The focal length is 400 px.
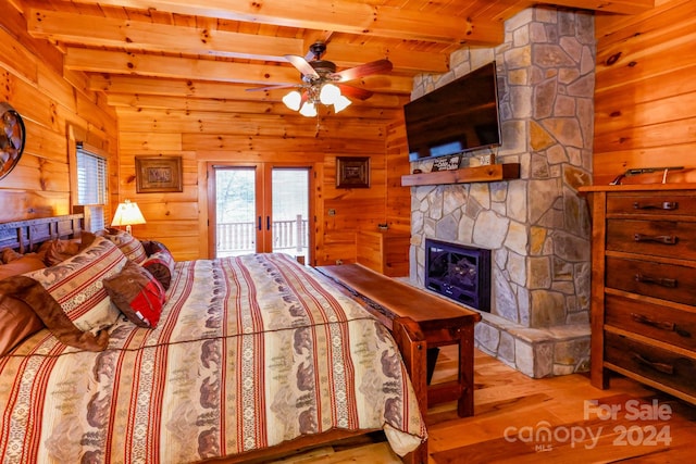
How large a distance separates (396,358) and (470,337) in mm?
657

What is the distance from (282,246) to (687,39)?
5.09 m

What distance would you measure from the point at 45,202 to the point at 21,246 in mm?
676

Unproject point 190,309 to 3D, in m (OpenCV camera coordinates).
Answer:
(-0.82, 0.40, 2.09)

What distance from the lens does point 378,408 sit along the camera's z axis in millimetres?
1901

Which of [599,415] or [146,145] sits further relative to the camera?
[146,145]

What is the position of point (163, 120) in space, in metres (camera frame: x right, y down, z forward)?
(-2.50, -1.52, 5.41)

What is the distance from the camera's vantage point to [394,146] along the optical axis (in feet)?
20.5

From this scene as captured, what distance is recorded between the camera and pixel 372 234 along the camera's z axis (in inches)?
231

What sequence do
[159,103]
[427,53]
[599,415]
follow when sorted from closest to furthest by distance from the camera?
1. [599,415]
2. [427,53]
3. [159,103]

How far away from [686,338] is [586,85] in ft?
6.60

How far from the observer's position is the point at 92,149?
4.05 meters

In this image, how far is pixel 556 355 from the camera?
2934mm

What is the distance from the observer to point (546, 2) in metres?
2.67

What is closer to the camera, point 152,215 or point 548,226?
point 548,226

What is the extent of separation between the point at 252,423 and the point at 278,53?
291 centimetres

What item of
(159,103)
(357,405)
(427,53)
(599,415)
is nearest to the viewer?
(357,405)

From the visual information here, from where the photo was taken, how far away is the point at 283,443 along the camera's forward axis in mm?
1822

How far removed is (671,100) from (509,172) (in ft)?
3.56

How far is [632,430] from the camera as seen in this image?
2.24 metres

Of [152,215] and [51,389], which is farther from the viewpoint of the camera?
[152,215]

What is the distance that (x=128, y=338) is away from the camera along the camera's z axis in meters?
1.75

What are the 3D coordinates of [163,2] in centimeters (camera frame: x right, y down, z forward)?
(-111, -138, 241)
